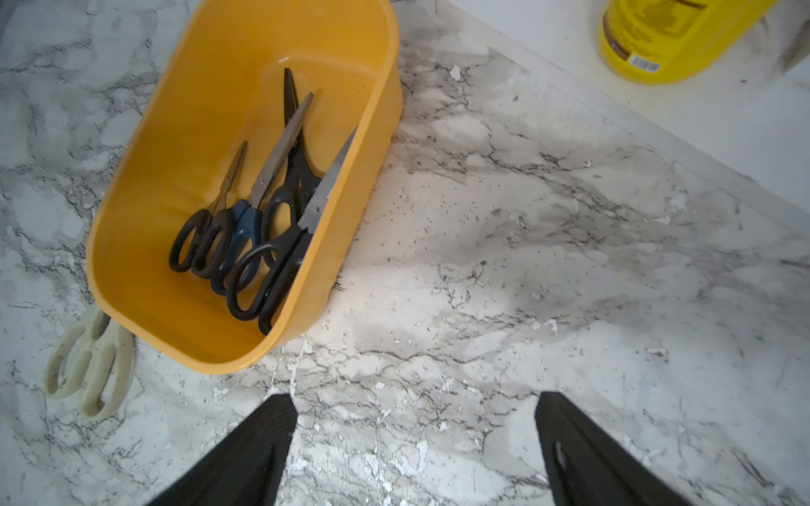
Measure the gap from the fingertips to the smaller dark-handled scissors at (288,246). Answer in a sentence. Answer: It measures 14.4cm.
Align with the yellow plastic bottle: left or right? Tell me briefly. Answer: right
how much to nudge the hand left or right for the yellow-orange plastic storage box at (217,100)
Answer in a sentence. Answer: It comes to 15.3cm to the left.
please estimate depth for the yellow plastic bottle
Answer in a sentence. Answer: The camera is 15.1cm from the yellow plastic bottle.
How far forward, along the gripper's axis, is the yellow-orange plastic storage box from the tips of the jaws? Tell me briefly. Answer: About 18.8cm along the axis.
Say whether I should move up or down, in my camera's view, to point at the yellow plastic bottle. Tell me briefly. Answer: Up, as the camera sees it.
